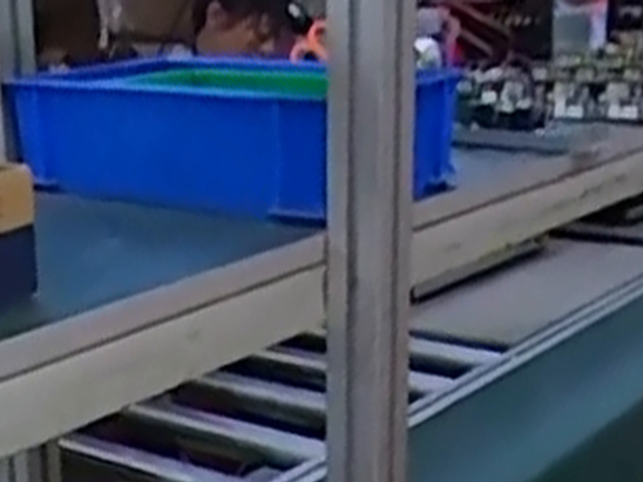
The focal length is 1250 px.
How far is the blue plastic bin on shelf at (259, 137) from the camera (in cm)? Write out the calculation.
Endpoints: (15, 125), (451, 149)
True size ≈ 32.5 cm
Apparent size = √((451 - 15)² + (149 - 125)²) = 437 px
Depth = focal length × true size / apparent size = 1250 × 32.5 / 437 = 93.0 cm
